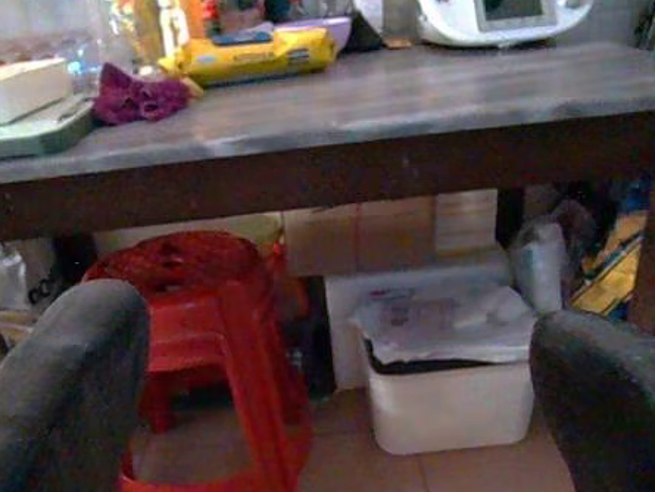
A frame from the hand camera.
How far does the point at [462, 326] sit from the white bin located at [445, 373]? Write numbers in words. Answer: nine centimetres
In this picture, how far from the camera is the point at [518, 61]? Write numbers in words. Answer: eighty-six centimetres
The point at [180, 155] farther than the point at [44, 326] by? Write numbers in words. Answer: fifty-three centimetres
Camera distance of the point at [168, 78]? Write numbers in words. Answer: eighty-one centimetres
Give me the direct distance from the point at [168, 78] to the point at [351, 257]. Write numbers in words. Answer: fifty-two centimetres
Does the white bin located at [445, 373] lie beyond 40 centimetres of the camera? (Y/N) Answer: Y
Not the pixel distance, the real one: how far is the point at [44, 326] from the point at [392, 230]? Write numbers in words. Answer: one hundred eleven centimetres
